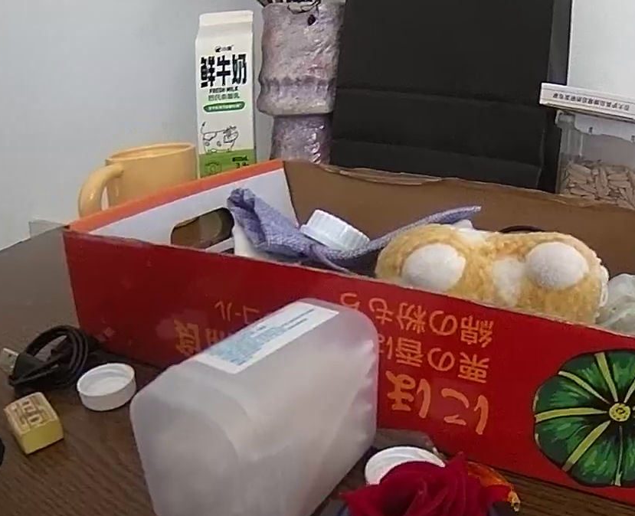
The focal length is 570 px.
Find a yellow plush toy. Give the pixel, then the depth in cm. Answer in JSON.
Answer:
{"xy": [495, 276], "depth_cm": 22.4}

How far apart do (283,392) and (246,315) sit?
0.289 feet

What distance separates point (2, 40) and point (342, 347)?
150.4cm

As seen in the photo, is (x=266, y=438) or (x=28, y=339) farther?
(x=28, y=339)

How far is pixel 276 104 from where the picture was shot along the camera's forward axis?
708mm

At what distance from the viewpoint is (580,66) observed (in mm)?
608

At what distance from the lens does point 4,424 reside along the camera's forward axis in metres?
0.250

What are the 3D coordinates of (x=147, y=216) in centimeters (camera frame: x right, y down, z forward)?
(-10.9, -3.0, 35.4)

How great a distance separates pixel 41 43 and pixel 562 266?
1.318 metres

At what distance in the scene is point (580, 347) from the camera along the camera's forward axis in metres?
0.172

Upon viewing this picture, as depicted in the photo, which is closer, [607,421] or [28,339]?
[607,421]

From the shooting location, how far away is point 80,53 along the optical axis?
1089mm

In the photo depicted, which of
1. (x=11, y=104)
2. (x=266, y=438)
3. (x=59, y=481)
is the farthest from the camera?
(x=11, y=104)

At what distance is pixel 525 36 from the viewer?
534 millimetres

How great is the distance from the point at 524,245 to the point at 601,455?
0.304 feet

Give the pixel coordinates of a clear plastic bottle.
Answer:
(266, 418)

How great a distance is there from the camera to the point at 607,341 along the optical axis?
0.167m

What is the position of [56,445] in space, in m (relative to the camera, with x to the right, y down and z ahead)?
(-0.123, 0.078, 0.232)

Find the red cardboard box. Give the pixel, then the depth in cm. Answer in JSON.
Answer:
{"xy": [495, 365], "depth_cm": 19.0}

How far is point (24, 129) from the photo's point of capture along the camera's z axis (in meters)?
1.268
